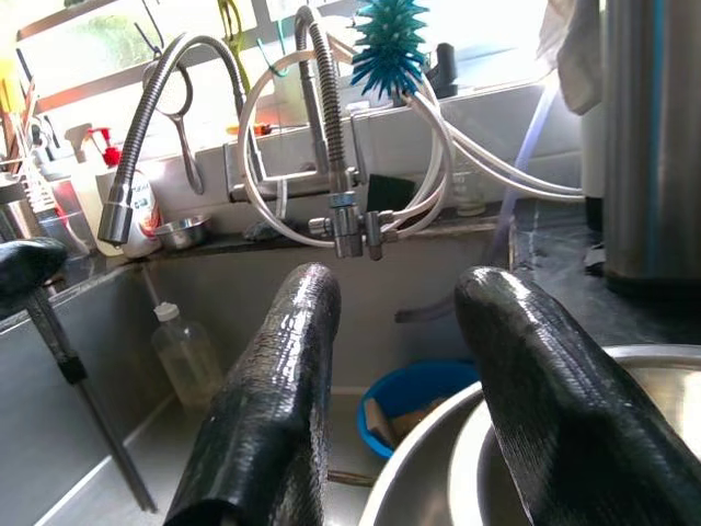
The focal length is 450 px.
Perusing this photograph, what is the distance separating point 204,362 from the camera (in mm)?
634

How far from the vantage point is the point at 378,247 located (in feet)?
1.162

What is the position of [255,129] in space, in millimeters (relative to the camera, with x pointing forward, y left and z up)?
(602, 133, 175)

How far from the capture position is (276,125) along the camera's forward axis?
0.592 meters

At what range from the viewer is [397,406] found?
0.526 m

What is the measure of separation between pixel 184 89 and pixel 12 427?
1.549 feet

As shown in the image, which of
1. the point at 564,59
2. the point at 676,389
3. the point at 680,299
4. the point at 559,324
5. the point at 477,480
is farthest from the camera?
the point at 564,59

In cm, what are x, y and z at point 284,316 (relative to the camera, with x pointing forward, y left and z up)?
(7.3, 1.1, -1.0)

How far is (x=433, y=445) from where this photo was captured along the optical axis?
14.7cm

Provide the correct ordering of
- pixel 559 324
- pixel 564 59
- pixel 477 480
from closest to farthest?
1. pixel 559 324
2. pixel 477 480
3. pixel 564 59

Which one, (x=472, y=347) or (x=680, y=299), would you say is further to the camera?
(x=680, y=299)

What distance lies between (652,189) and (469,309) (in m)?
0.211

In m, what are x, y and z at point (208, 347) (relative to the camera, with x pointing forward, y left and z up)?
(0.639, 0.211, -0.137)

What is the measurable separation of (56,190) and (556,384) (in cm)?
86.6

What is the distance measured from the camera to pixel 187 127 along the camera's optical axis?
0.642m

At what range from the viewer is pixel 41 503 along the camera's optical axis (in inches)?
19.45

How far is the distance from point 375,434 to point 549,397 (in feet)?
1.417

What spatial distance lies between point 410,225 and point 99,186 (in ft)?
1.625

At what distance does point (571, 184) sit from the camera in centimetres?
44.2

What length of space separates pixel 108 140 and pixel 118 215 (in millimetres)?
333

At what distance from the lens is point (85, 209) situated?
0.683 m

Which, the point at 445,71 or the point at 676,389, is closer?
the point at 676,389

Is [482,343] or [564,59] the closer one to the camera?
[482,343]
